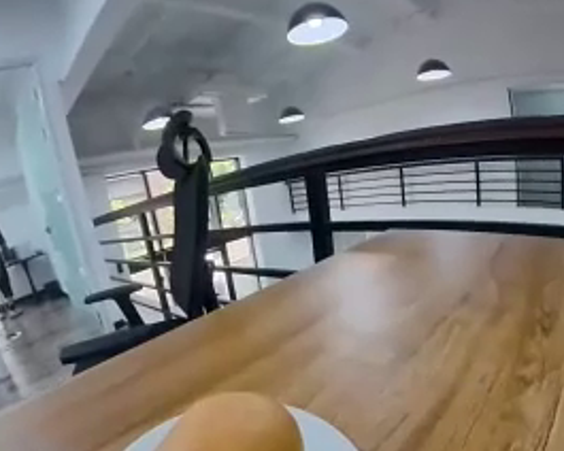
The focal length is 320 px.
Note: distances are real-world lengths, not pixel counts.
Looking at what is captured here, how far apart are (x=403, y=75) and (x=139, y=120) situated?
4.59 metres

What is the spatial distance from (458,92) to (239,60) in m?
3.59

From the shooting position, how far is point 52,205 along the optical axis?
2.48 meters

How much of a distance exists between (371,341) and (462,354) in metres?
0.08

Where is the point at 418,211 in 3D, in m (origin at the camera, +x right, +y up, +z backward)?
(2.509, 0.318, -6.096)

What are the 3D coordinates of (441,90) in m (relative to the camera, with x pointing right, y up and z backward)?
(2.677, 2.313, -5.423)

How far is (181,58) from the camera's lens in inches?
195.35

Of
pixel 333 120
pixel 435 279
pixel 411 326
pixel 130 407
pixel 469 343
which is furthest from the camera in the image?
pixel 333 120

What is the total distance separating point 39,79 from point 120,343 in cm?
251.0

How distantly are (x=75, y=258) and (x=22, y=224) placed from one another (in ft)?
8.50

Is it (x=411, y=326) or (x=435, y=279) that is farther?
(x=435, y=279)

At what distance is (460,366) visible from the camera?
24.2 cm

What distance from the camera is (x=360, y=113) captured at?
6.41m

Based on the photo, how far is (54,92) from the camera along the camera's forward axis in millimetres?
2175

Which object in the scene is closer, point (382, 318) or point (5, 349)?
point (382, 318)

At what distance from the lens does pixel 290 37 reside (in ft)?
8.81

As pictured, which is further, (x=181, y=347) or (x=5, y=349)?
(x=5, y=349)

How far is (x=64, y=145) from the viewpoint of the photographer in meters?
2.22

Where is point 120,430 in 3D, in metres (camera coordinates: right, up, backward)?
(-0.123, -0.158, -0.193)

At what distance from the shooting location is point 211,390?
0.25m

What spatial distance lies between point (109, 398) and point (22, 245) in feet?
16.83

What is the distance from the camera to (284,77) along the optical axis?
646.5cm

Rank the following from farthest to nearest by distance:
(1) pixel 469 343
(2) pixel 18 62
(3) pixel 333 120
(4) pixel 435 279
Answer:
1. (3) pixel 333 120
2. (2) pixel 18 62
3. (4) pixel 435 279
4. (1) pixel 469 343
